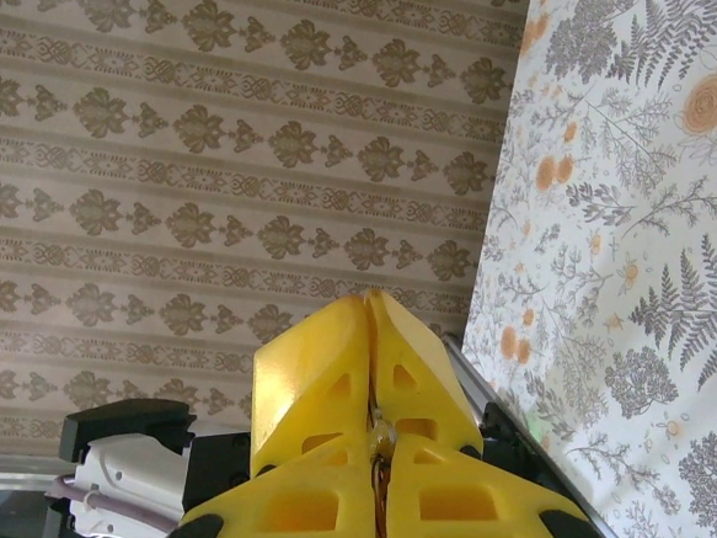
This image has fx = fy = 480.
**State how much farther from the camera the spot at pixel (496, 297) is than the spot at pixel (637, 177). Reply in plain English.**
Close to 24 cm.

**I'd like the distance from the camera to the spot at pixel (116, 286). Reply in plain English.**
The spot at pixel (116, 286) sits about 74 cm away.

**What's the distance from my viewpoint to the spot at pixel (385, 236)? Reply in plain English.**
76 cm.

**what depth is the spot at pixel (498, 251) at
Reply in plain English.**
The depth is 64 cm.

